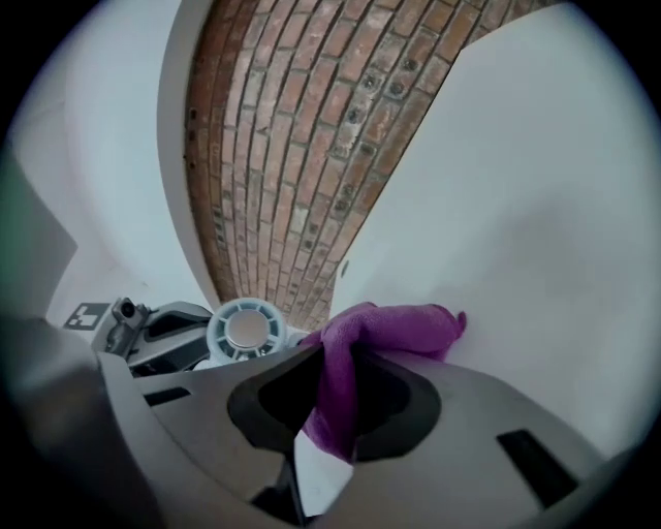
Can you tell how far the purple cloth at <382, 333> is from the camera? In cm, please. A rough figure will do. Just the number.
9
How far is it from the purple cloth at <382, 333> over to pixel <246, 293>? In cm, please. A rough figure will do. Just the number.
107
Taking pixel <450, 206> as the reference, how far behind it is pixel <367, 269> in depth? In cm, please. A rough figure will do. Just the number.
20
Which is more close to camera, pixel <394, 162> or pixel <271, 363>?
pixel <271, 363>
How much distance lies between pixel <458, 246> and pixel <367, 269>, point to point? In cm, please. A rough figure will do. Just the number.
22
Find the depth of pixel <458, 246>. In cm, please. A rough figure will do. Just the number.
13
